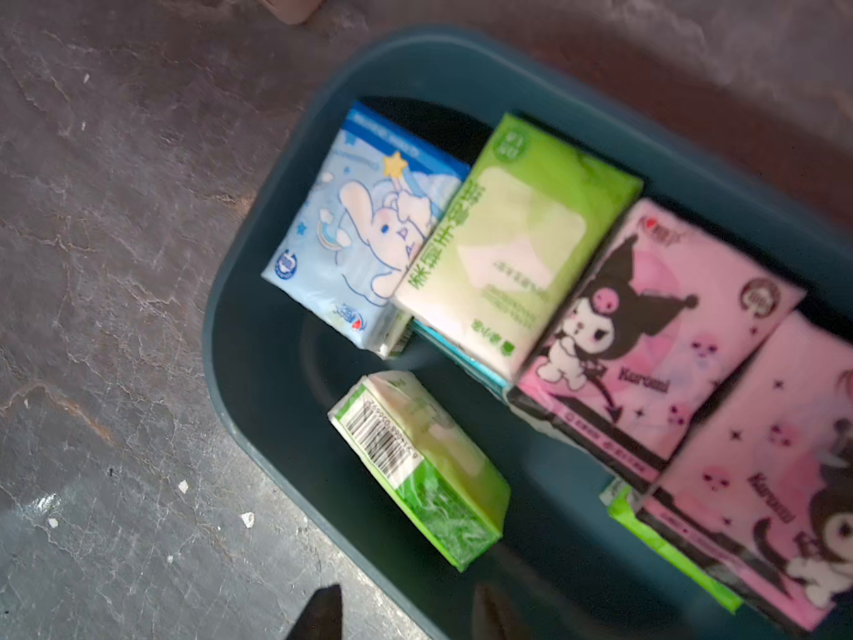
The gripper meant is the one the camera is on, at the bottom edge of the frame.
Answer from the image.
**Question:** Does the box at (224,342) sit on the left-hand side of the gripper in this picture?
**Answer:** yes

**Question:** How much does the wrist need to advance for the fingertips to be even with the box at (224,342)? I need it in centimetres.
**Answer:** about 10.0 centimetres

